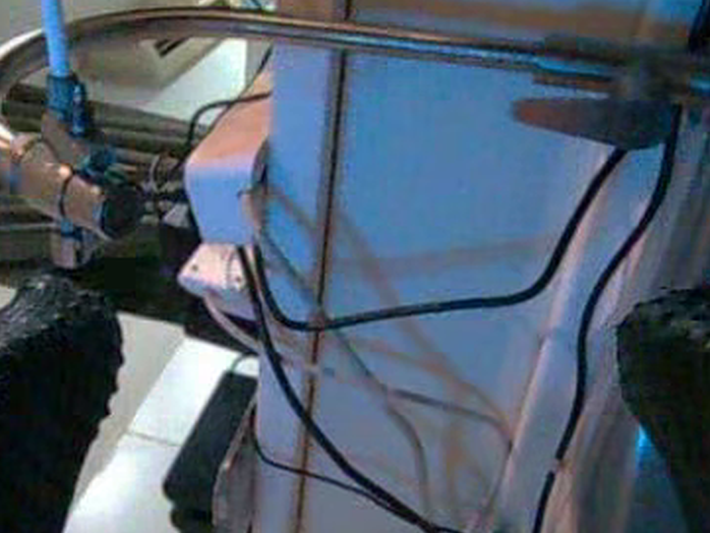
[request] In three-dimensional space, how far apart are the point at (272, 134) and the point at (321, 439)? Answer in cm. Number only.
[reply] 20.2
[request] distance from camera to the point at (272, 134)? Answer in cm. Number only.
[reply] 46.4
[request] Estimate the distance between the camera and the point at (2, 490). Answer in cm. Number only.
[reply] 6.9
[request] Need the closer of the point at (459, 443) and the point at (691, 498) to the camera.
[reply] point at (691, 498)
